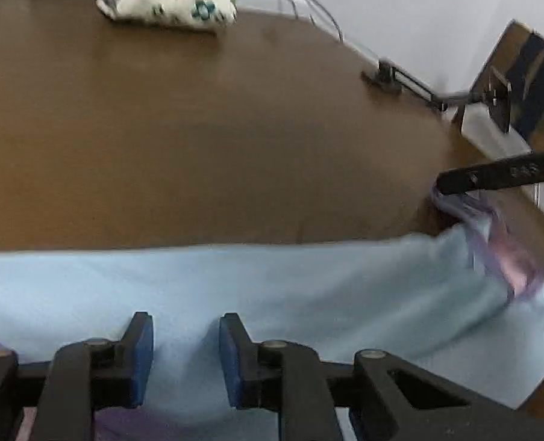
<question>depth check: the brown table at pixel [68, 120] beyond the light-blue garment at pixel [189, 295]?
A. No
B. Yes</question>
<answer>B. Yes</answer>
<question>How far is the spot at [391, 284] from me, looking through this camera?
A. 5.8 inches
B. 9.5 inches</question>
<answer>B. 9.5 inches</answer>
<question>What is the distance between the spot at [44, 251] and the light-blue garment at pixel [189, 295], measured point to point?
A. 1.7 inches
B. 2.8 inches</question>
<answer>B. 2.8 inches</answer>
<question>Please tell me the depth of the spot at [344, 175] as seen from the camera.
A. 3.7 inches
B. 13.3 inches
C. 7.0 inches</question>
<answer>B. 13.3 inches</answer>
